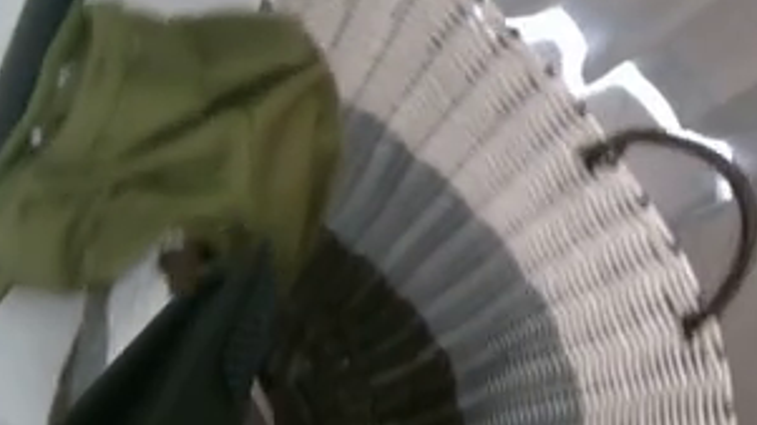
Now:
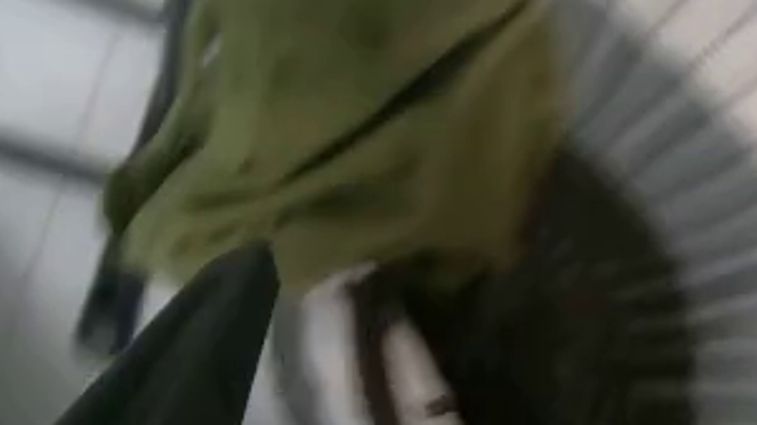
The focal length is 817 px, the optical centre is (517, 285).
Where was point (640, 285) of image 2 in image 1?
[413, 381]
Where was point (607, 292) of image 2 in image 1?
[384, 391]
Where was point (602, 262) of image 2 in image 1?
[380, 363]
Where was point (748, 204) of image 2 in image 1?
[499, 293]
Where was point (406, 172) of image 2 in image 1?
[222, 160]
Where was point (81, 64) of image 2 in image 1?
out of view
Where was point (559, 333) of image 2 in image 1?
out of view
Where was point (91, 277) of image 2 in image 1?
out of view
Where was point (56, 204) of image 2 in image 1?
out of view
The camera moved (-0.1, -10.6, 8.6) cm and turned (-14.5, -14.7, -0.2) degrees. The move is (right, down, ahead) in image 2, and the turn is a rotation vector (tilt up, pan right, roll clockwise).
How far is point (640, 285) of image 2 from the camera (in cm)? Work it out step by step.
In image 1: (413, 381)
Lens distortion: small
With the camera's turn undone = (413, 381) rotated by (14.5, 14.7, 0.2) degrees = (625, 172)
Parallax in y = 172 − 285 = -113 px
Pixels from centre = 172 − 285 = -113 px
Depth = (focal length × move down − pixels from centre × move ahead) / parallax = (817 × (-10.6) − (-113) × 8.6) / (-113) = (-8660.2 − (-971.8)) / (-113) = -7688.4 / (-113) = 68.0 cm
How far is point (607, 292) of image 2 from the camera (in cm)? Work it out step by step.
In image 1: (384, 391)
Lens distortion: small
With the camera's turn undone = (384, 391) rotated by (14.5, 14.7, 0.2) degrees = (596, 182)
Parallax in y = 182 − 292 = -110 px
Pixels from centre = 182 − 285 = -103 px
Depth = (focal length × move down − pixels from centre × move ahead) / parallax = (817 × (-10.6) − (-103) × 8.6) / (-110) = (-8660.2 − (-885.8)) / (-110) = -7774.4 / (-110) = 70.7 cm
